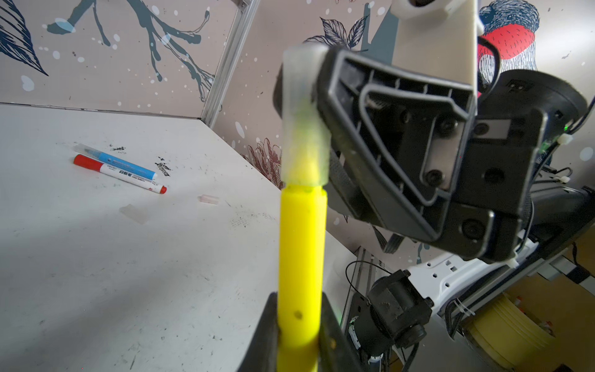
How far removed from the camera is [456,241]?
87 millimetres

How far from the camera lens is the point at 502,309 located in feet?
1.743

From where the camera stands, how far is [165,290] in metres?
0.290

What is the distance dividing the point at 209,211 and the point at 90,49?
43.6cm

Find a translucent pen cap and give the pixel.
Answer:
(302, 129)

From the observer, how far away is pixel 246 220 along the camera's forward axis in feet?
1.602

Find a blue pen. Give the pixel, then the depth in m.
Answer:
(127,163), 0.407 m

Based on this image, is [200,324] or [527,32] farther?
[527,32]

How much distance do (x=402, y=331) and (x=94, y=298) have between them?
1.328 feet

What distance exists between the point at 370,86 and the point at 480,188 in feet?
0.235

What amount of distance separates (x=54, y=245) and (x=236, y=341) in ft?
0.848

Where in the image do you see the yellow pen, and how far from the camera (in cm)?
(301,245), 6.3 cm

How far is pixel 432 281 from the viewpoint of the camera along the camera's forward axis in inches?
12.83

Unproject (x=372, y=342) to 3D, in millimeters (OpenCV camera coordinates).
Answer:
(127, 249, 345)

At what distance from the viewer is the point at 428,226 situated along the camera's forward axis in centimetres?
8.3

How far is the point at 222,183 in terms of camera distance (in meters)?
0.551

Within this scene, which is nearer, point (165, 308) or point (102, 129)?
point (165, 308)

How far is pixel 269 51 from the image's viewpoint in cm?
68.6

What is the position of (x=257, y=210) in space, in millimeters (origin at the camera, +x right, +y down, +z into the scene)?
(-99, 71, 542)

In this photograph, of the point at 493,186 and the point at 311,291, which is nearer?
the point at 311,291
